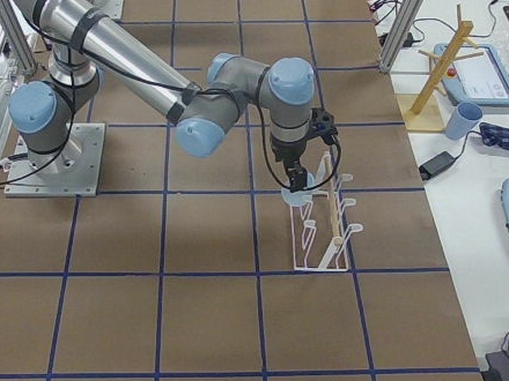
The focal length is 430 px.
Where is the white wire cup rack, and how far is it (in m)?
(319, 232), 1.107 m
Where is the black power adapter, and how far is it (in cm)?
(435, 165), 127.9 cm
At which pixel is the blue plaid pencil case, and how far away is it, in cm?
(499, 137), 131.9 cm
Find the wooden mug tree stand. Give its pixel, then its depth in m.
(425, 111), 1.397 m
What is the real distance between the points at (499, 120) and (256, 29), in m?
0.857
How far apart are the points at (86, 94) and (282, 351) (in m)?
0.805
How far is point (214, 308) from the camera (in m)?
1.016
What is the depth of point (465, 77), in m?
1.448
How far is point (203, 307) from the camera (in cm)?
101.8
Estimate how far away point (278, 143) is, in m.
0.858
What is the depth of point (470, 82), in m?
1.440
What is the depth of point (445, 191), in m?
1.261
